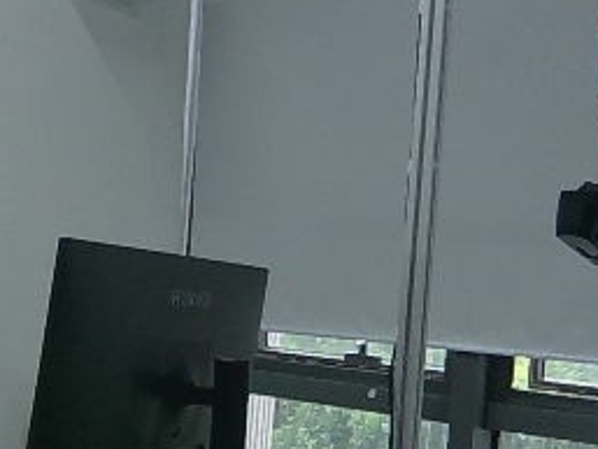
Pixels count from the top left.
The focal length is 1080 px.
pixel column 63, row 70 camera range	2.60 m
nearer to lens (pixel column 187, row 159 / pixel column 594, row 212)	pixel column 594, row 212
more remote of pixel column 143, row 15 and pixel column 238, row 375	pixel column 143, row 15
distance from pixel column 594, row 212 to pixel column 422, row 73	0.71 m
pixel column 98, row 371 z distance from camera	1.05 m
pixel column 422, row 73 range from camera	1.36 m
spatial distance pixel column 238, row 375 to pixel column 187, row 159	1.97 m
